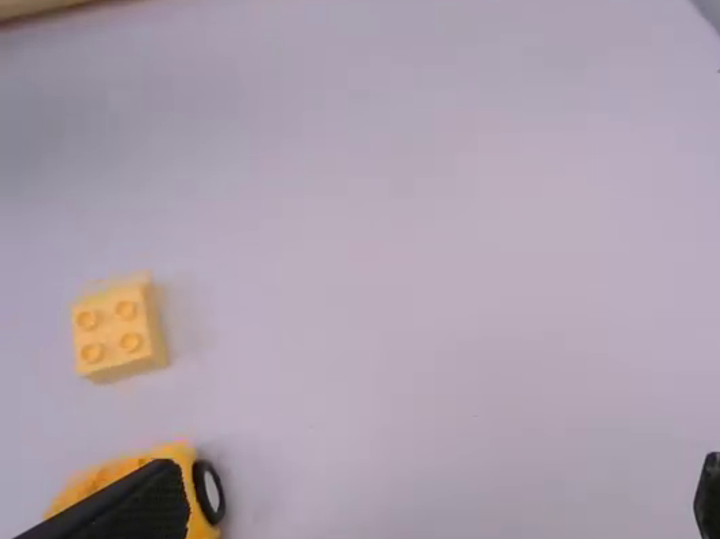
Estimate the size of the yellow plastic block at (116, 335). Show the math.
Actual span ≈ 4.2 cm
Edges: (107, 287), (124, 376)
Span in the image = √((124 - 107)² + (376 - 287)²) = 91 px
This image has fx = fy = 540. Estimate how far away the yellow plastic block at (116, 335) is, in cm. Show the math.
Distance = focal length × actual span / span in the image = 540 × 4.2 / 91 = 24.9 cm
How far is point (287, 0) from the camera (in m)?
0.354
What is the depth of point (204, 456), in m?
0.238
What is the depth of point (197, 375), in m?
0.253
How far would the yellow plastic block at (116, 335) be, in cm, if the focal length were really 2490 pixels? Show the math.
Distance = focal length × actual span / span in the image = 2490 × 4.2 / 91 = 114.9 cm
